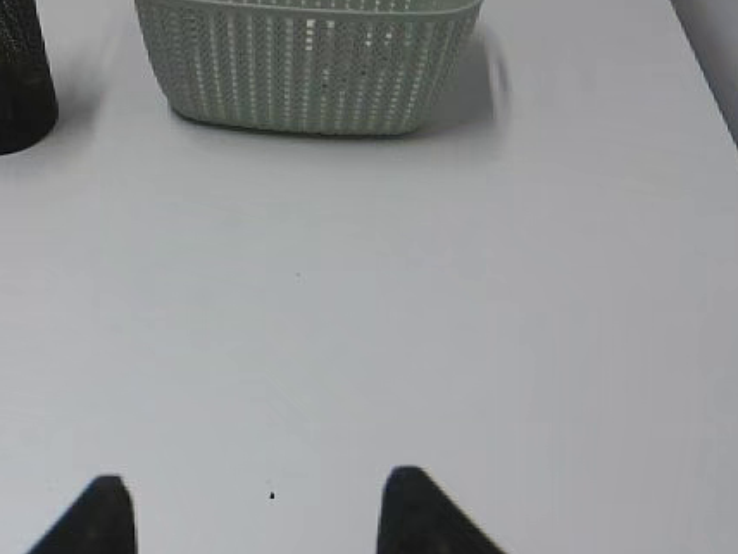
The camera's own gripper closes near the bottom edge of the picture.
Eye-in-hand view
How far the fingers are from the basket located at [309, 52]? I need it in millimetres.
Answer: 409 mm.
